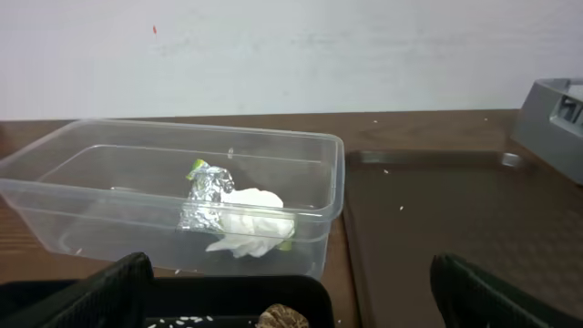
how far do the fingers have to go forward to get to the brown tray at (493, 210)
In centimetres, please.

roughly 23.0 centimetres

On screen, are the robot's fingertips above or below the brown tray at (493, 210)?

below

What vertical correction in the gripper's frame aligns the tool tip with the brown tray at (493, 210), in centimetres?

down by 13.7 centimetres

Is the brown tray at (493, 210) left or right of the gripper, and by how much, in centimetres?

right by 24.6 centimetres

